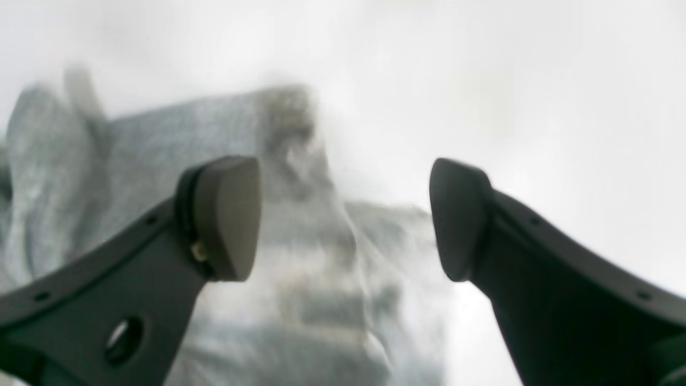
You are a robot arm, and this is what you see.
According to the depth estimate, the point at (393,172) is 20.6 cm from the camera.
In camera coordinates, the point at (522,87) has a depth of 21.0 cm.
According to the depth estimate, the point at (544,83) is 21.2 cm from the camera.
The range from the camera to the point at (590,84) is 21.6 cm.
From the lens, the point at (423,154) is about 20.7 cm away.
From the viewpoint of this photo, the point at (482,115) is 20.9 cm away.
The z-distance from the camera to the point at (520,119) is 21.1 cm.
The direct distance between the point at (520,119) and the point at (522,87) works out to 2.3 cm.
